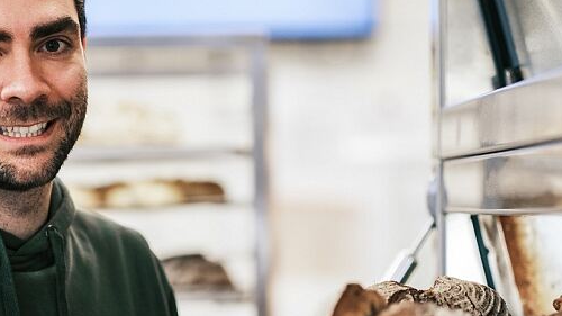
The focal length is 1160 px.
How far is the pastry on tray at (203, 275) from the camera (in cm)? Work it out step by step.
Edges: (161, 260), (236, 291)
Real span ≈ 21.6 cm
Apparent span = √((236 − 161)² + (291 − 260)²) = 81 px
Depth = focal length × real span ÷ apparent span = 1160 × 21.6 ÷ 81 = 309.3 cm
